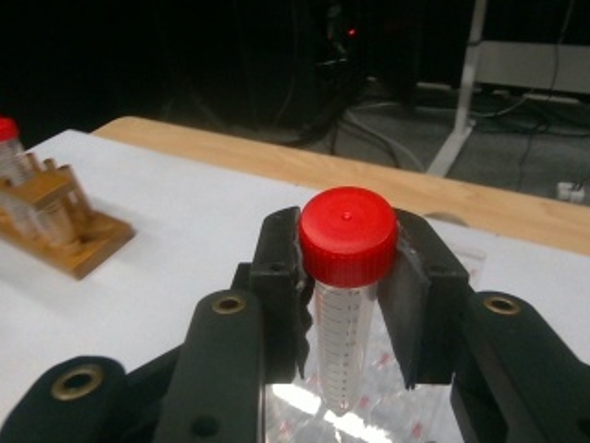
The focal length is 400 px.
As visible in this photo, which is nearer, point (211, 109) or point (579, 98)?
point (211, 109)

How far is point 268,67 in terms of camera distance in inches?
58.50

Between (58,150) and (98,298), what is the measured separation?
0.319 meters

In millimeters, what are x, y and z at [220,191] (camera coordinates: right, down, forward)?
(-81, -33, 438)

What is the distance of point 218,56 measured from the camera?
1.493 meters

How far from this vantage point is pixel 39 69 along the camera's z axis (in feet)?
3.842

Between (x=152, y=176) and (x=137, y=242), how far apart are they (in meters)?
0.118

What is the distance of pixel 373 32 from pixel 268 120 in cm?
73.4

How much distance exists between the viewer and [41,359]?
0.292m

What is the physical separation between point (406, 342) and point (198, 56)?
161.9cm

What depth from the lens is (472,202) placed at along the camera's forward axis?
410mm

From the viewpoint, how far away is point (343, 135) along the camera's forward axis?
1788 mm

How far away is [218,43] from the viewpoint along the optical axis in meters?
1.462

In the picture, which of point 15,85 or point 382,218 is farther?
point 15,85

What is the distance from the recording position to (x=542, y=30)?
152.1 cm

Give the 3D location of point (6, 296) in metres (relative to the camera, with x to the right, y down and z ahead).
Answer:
(-0.248, 0.064, 0.346)

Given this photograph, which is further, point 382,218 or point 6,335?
point 6,335
